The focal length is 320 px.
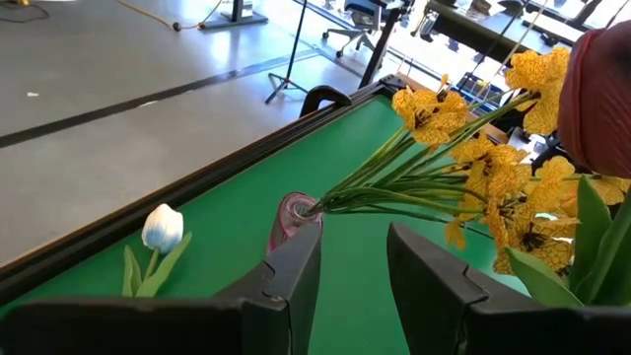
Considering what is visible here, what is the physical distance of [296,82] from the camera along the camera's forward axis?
233.5 cm

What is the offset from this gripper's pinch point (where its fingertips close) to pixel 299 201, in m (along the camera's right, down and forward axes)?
(-0.029, 0.001, 0.199)

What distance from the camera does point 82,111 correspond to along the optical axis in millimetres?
1572

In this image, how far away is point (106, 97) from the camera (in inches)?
66.64

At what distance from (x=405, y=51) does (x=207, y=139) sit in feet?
6.51

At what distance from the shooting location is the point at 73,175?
132.2 centimetres

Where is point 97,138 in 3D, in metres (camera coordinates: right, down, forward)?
(-1.042, -0.199, 1.488)

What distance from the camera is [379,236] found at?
0.41 meters

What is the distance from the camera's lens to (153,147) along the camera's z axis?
1546mm

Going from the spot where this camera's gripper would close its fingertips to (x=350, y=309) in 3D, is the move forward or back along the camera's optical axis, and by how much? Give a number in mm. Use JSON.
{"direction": "forward", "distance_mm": 223}

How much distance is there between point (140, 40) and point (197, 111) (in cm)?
82.6

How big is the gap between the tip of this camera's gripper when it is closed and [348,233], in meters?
0.30

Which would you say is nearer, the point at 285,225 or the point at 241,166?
the point at 285,225

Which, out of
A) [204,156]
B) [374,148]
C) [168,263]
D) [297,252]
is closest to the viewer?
[297,252]

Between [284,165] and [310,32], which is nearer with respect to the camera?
[284,165]

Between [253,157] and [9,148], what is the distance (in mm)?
1503

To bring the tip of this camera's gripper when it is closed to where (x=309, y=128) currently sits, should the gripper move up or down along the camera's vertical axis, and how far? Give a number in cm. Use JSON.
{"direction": "up", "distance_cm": 10.4}

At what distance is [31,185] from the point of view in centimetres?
123.7

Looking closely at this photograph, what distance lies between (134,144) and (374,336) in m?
1.56

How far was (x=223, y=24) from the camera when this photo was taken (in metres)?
2.62

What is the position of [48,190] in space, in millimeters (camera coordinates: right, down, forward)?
(-1062, 40, 1243)

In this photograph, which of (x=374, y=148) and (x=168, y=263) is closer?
(x=168, y=263)

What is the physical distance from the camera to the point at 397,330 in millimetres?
330

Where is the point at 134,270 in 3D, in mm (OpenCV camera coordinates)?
(-170, 83, 293)

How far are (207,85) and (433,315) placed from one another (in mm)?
2183

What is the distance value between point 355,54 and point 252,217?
2901 millimetres

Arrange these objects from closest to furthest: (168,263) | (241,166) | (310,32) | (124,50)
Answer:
1. (168,263)
2. (241,166)
3. (124,50)
4. (310,32)
